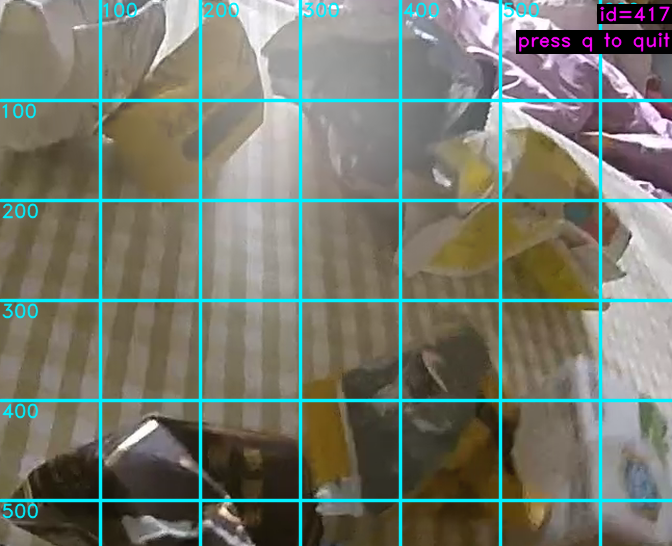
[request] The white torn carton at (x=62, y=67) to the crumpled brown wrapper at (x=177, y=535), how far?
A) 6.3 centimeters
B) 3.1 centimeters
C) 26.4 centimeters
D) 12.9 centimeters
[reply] D
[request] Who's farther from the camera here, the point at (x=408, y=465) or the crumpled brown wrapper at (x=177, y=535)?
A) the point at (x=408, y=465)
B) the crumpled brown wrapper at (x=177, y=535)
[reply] A
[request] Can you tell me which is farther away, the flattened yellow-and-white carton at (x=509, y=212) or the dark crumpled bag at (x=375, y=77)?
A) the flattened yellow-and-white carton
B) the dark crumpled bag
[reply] A
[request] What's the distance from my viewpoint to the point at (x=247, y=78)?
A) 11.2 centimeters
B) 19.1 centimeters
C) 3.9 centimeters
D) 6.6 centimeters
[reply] B
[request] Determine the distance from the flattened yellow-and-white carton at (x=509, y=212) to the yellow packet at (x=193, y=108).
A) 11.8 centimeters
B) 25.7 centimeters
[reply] A
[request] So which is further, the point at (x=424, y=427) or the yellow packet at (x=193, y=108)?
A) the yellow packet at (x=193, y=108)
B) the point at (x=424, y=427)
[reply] A
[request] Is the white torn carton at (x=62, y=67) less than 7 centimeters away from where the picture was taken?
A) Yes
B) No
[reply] B
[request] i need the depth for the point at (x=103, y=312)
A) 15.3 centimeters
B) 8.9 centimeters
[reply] A
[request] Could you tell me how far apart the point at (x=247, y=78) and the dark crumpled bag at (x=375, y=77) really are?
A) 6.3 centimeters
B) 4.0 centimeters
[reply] B
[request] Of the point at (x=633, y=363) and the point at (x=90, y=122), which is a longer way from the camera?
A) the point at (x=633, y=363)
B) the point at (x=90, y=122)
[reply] A
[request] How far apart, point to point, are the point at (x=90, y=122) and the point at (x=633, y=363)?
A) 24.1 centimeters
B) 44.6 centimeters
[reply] A
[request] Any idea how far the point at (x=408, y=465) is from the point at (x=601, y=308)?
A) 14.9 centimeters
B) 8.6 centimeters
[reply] A
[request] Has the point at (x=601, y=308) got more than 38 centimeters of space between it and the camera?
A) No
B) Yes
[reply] A
